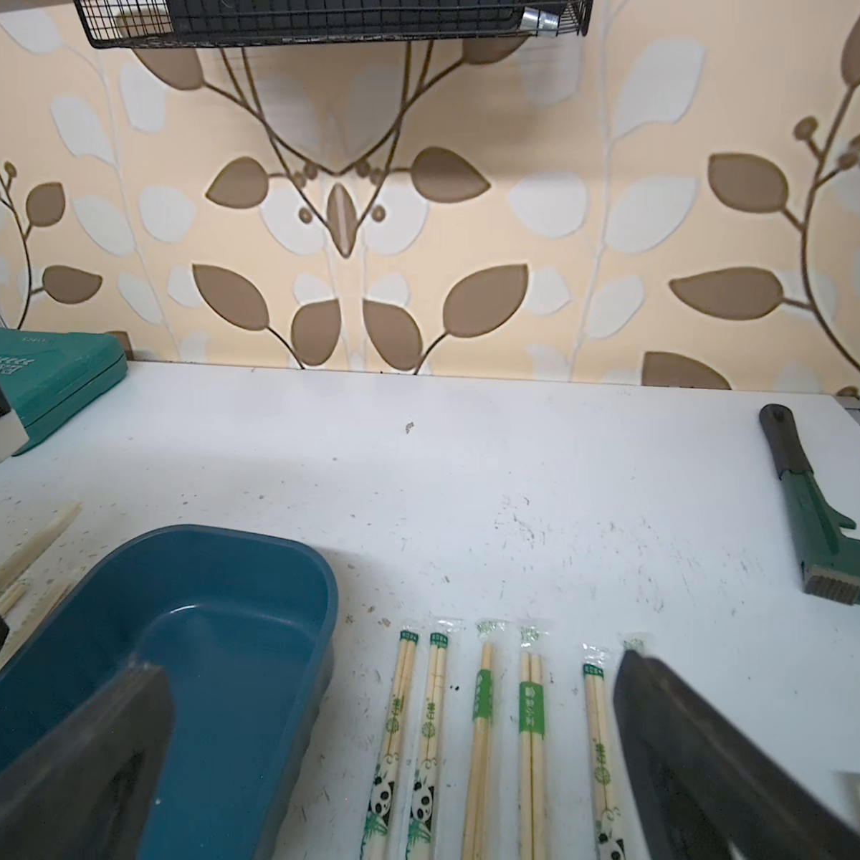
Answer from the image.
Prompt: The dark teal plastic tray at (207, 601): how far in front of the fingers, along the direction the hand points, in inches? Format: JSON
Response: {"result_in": 7.7}

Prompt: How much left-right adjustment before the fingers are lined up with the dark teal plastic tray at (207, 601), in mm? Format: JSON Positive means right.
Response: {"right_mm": -130}

